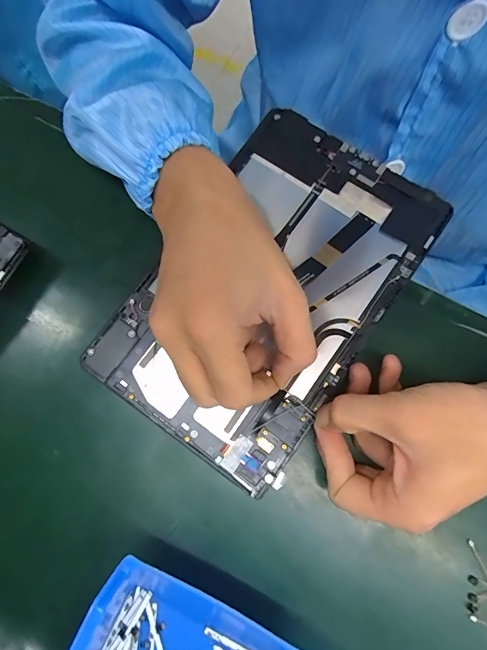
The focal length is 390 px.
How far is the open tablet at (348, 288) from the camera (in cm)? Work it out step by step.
Edge pixels: (375, 160), (168, 433)
True span ≈ 23.7 cm
Apparent span = √((375 - 168)² + (433 - 160)²) = 343 px
Distance = focal length × true span / apparent span = 390 × 23.7 / 343 = 26.9 cm
